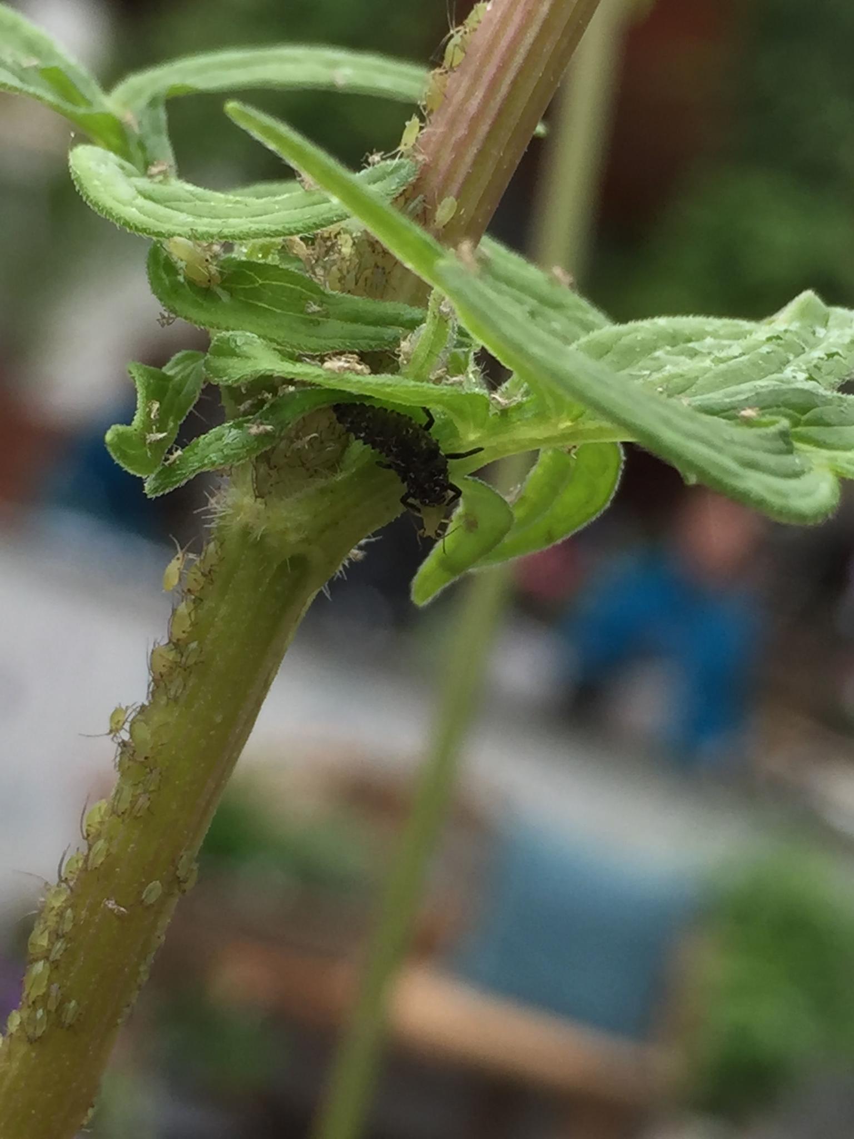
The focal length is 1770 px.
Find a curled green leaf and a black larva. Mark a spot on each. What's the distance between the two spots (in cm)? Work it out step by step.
Curled green leaf: at (213, 207), depth ≈ 8.9 cm
Black larva: at (406, 452), depth ≈ 9.2 cm
Difference in the image plane ≈ 1.5 cm
Depth difference = 9.2 - 8.9 = 0.3 cm
Straight-line distance = √(difference in the image plane² + depth difference²) = √(1.5² + 0.3²) = 1.5 cm
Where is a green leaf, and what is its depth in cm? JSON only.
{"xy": [651, 411], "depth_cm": 7.7}
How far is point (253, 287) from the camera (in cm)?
9.1
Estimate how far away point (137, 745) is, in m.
0.090
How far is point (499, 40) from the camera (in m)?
0.091
